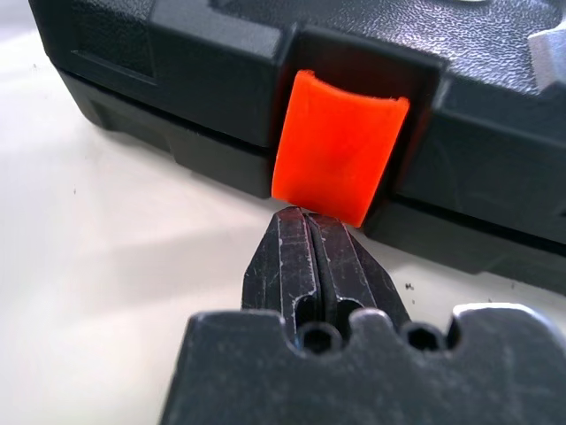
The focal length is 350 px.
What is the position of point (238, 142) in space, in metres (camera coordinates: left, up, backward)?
(0.011, 0.020, -0.099)

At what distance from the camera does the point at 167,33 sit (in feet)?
0.257

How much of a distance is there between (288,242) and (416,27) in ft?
0.181

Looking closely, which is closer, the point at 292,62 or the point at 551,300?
the point at 292,62

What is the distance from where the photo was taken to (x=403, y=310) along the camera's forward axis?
0.204 feet

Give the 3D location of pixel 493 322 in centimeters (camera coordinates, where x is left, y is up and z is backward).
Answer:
(-3.3, -1.7, -5.2)

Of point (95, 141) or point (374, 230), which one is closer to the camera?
point (374, 230)

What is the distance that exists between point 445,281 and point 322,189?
55 mm

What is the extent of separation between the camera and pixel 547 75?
69mm

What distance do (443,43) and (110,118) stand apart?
0.364ft

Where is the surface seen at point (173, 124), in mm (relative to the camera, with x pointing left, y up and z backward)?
(31, 26, -103)

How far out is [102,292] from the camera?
0.112 m

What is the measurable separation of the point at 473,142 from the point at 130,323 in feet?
0.345

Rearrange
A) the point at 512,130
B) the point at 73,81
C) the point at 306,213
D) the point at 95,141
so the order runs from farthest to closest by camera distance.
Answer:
1. the point at 95,141
2. the point at 73,81
3. the point at 306,213
4. the point at 512,130

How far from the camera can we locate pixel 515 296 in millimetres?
111

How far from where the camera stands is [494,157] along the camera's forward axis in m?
0.071

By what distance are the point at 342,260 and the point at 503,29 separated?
66 mm

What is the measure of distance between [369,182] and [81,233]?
0.099 metres

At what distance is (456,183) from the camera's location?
0.078 metres

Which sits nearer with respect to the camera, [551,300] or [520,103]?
[520,103]

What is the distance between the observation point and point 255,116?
0.086 meters

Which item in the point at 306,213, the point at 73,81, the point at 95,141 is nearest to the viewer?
the point at 306,213

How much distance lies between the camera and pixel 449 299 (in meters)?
0.109
